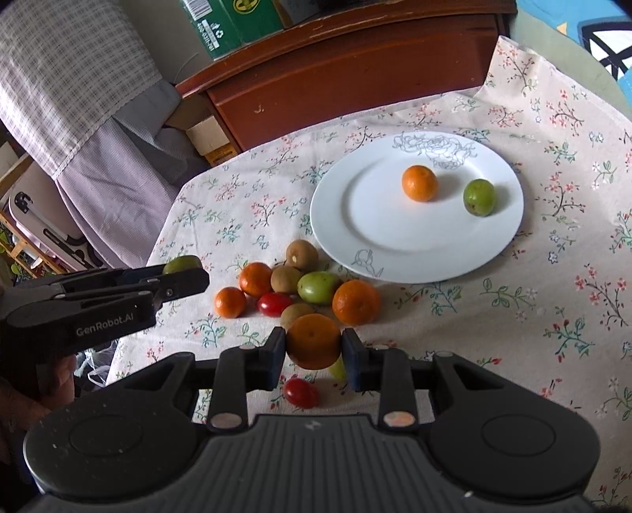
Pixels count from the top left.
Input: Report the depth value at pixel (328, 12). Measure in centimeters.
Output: 29.6 cm
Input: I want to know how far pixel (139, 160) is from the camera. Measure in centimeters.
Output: 49.6 cm
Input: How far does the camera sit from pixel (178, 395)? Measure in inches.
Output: 2.6 in
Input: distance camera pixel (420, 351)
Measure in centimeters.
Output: 18.1 cm
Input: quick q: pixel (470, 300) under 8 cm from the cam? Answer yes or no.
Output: no
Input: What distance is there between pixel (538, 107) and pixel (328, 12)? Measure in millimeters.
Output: 305 mm
